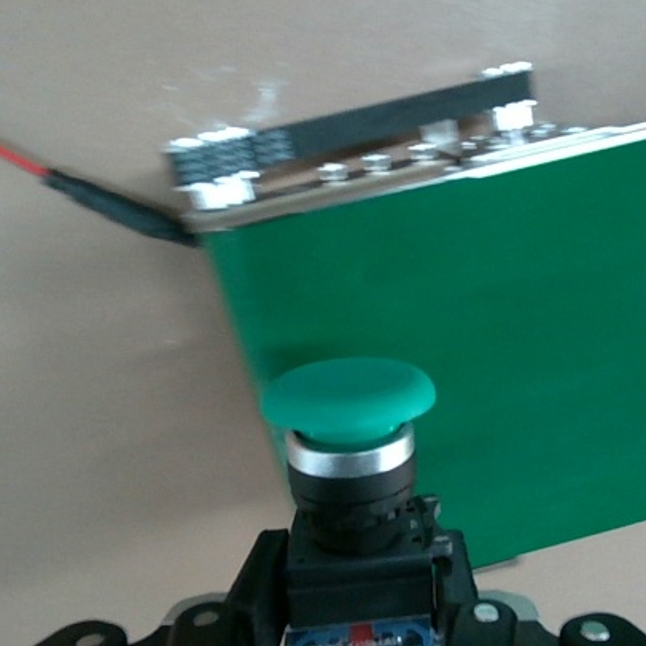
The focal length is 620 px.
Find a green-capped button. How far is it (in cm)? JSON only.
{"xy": [344, 403], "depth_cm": 13.7}
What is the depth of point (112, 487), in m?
0.285
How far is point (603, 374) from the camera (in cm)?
21.9
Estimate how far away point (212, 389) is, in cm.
27.5
